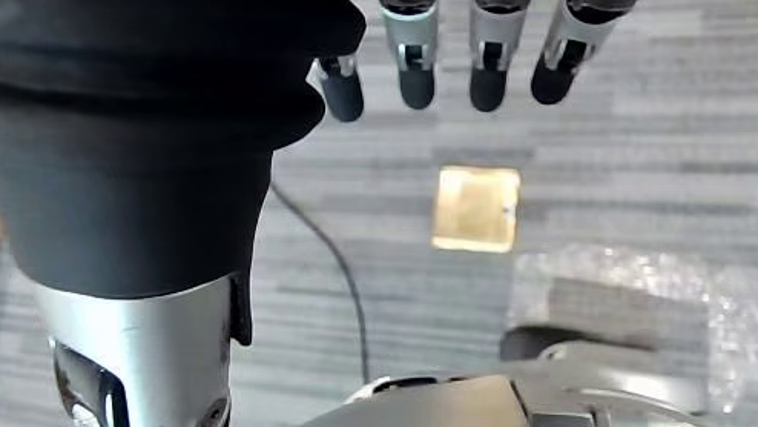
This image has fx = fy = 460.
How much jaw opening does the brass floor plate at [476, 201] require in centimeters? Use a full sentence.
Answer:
Measured across, the brass floor plate at [476, 201] comes to 11.0 cm.
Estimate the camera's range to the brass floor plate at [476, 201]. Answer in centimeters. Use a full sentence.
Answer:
The z-distance from the camera to the brass floor plate at [476, 201] is 61.8 cm.
